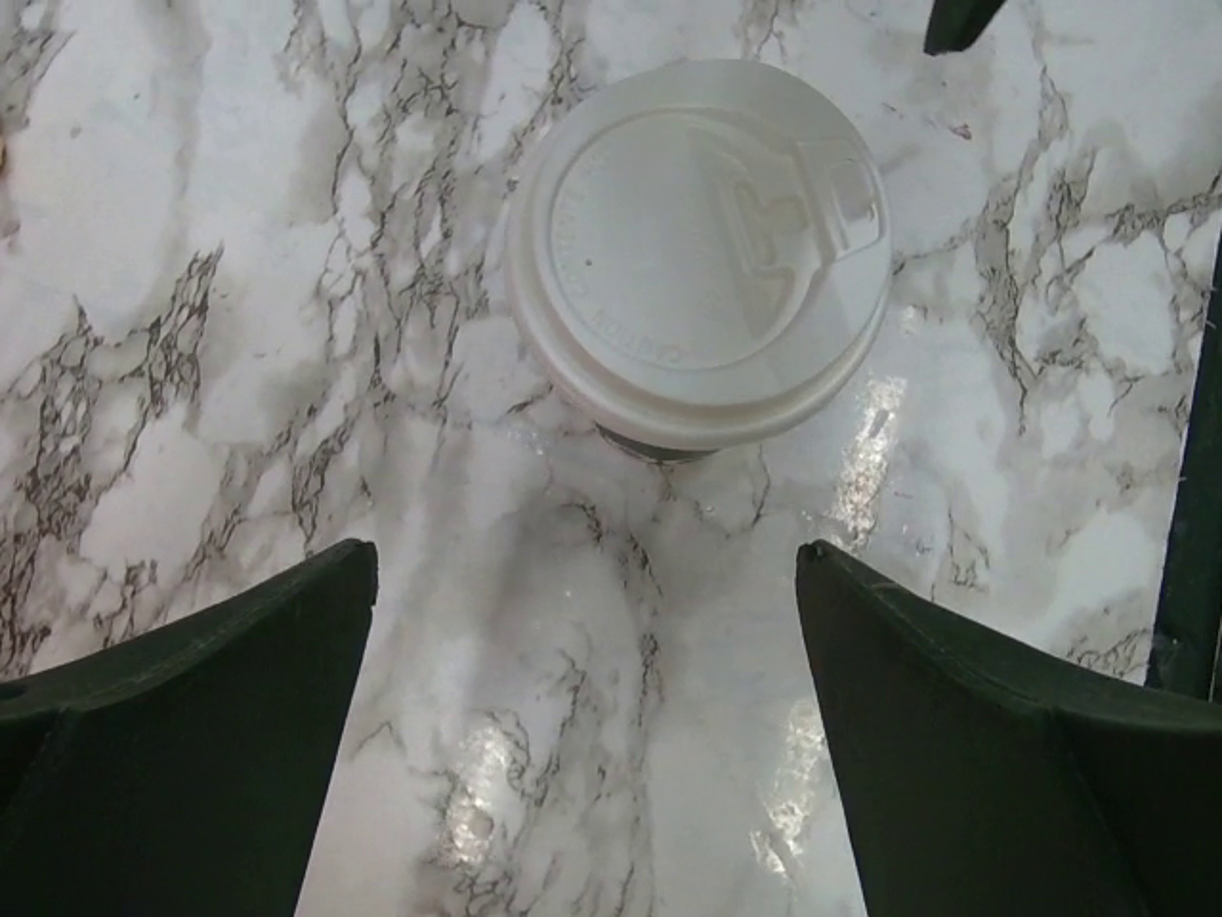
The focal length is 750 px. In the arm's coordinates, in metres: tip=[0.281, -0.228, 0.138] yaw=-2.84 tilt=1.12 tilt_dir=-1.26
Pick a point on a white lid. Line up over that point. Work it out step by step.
White lid: at (697, 243)
Spot straight below the gripper: (605, 603)
Error right in the picture ~ 0.025 m
Error up in the picture ~ 0.068 m
Picture right, in the arm's axes = (cos(yaw), sin(yaw)) = (cos(-2.84), sin(-2.84)) = (-0.955, -0.297)
Picture up, in the arm's axes = (-sin(yaw), cos(yaw)) = (0.297, -0.955)
Move = error right * picture right + error up * picture up = 0.025 * (-0.955, -0.297) + 0.068 * (0.297, -0.955) = (-0.004, -0.072) m
Target = tip + move = (0.281, -0.228) + (-0.004, -0.072) = (0.277, -0.300) m
Distance to move = sqrt((-0.004)**2 + (-0.072)**2) = 0.072 m
Lined up before moving (within 0.02 m)? 0.072 >= 0.02, so no
